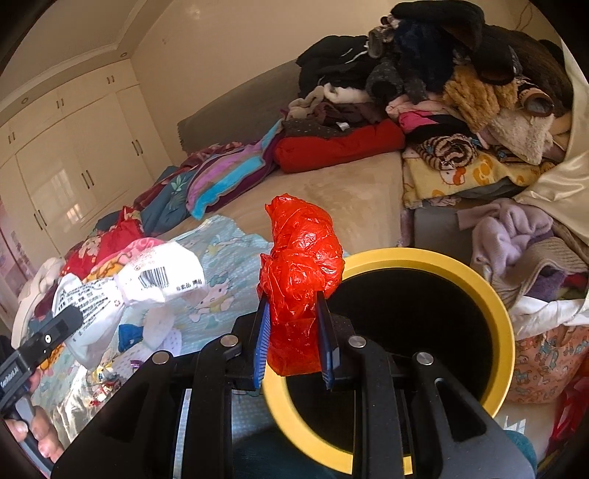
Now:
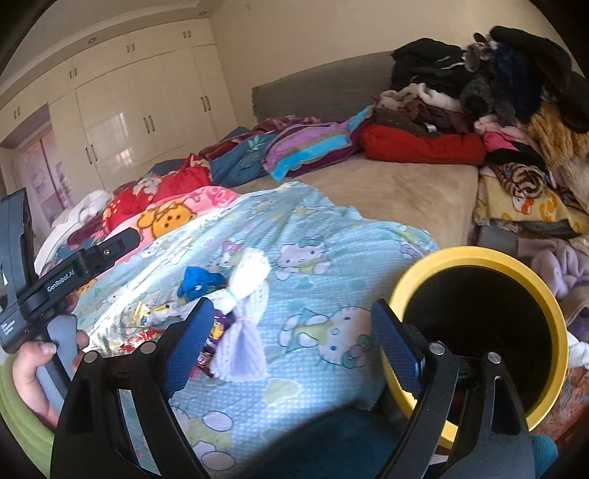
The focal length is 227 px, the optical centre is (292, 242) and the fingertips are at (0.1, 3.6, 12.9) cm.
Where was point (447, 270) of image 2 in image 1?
[353, 277]
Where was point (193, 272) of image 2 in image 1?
[124, 329]
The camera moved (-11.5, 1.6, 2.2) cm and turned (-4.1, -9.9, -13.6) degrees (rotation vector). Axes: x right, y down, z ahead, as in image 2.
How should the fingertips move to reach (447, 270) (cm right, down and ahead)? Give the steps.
In image 1: (353, 277)
Lens distortion: too large to triangulate
Depth by eye ≈ 26.2 cm
Right of the camera ≈ 21.7 cm
Down from the camera ≈ 3.9 cm
Offset = (right, down, depth) - fingertips = (21.7, 3.9, 26.2) - (0.1, 3.6, 12.9) = (21.6, 0.3, 13.3) cm
Would closing now pinch that exact spot? no
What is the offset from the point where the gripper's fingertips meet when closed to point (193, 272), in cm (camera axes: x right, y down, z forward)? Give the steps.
In image 1: (124, 329)
Lens distortion: too large to triangulate
Depth by eye ≈ 34.4 cm
Right of the camera ≈ -16.2 cm
Down from the camera ≈ 4.9 cm
Offset = (right, down, depth) - fingertips = (-16.2, 4.9, 34.4) - (0.1, 3.6, 12.9) = (-16.3, 1.3, 21.5) cm
Would closing now pinch that exact spot? no
